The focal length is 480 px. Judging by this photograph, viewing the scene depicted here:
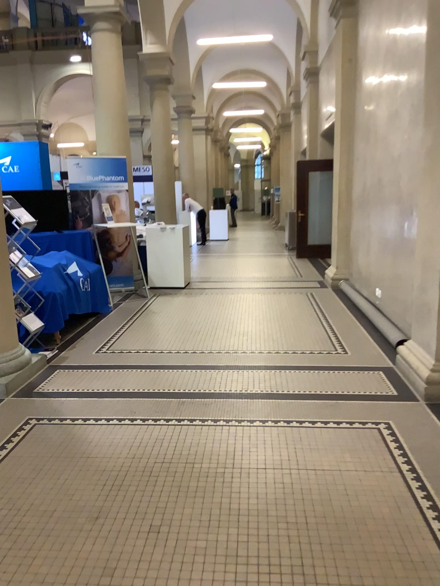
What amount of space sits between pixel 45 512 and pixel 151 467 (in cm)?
57

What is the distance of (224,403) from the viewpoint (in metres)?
3.45

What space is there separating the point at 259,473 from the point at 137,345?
240 cm

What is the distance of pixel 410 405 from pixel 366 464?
2.92 ft

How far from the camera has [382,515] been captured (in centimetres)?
221

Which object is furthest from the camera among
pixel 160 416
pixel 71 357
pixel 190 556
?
pixel 71 357

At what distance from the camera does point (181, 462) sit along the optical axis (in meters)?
2.67

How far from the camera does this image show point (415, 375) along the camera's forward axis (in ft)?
12.3

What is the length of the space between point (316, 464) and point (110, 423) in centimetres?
135

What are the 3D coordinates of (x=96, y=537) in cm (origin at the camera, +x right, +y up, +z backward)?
(-53, -109, -211)

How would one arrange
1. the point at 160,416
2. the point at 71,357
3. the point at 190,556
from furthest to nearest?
the point at 71,357, the point at 160,416, the point at 190,556

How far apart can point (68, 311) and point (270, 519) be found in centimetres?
339

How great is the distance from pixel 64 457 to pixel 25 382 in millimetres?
1286

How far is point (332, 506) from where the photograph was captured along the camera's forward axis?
2279mm

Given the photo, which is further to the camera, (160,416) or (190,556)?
(160,416)

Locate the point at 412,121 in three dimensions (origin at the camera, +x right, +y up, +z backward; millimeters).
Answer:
(1761, 1506, -4410)

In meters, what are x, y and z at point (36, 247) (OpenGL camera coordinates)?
(-1.76, 0.38, -4.68)

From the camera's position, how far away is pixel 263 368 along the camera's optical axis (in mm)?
4066

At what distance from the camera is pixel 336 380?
377 cm

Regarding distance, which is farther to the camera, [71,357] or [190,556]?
[71,357]

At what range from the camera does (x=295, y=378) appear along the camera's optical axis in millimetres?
3852

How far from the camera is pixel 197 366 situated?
164 inches
